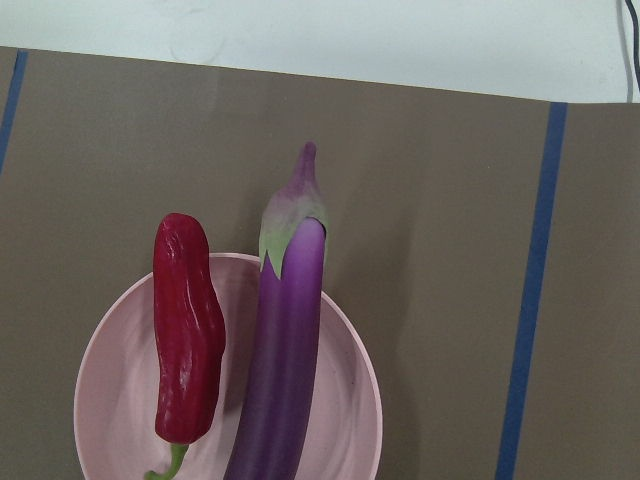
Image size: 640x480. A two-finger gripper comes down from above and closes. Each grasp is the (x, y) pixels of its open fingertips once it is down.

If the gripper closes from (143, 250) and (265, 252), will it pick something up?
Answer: No

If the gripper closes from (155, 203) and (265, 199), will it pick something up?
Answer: No

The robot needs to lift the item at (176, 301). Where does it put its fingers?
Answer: [[144, 329], [267, 326]]

